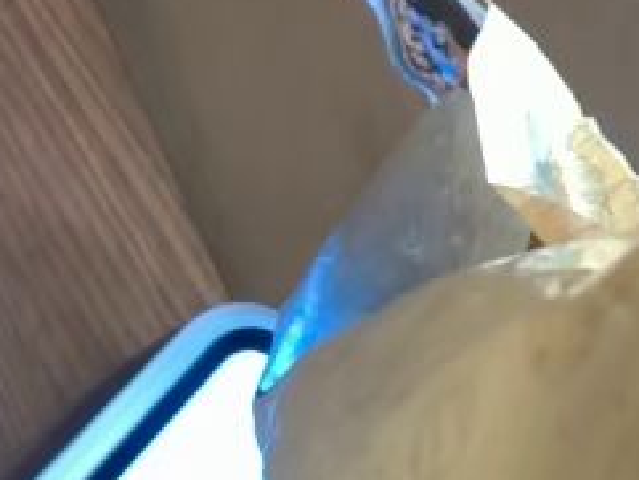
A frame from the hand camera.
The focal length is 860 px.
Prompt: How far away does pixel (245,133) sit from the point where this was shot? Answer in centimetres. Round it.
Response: 36 centimetres.

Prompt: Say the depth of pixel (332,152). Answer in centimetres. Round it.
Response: 33 centimetres.

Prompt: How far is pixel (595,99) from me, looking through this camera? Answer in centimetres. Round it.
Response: 25 centimetres.

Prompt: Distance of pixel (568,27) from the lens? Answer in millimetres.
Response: 256 millimetres.

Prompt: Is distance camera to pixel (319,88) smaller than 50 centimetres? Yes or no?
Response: Yes.

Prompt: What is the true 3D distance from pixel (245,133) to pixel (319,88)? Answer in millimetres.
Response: 44 millimetres.

